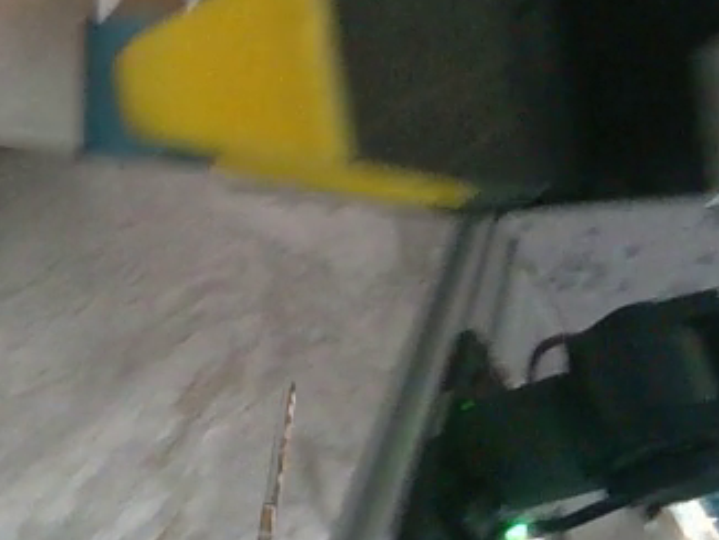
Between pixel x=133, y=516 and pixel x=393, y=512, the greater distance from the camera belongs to pixel x=393, y=512.
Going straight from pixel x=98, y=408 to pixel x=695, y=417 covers 10.5 inches.
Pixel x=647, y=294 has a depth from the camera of 30.1 inches.
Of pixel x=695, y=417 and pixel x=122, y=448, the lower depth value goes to pixel x=122, y=448.
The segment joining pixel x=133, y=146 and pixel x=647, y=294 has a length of 26.7 inches.
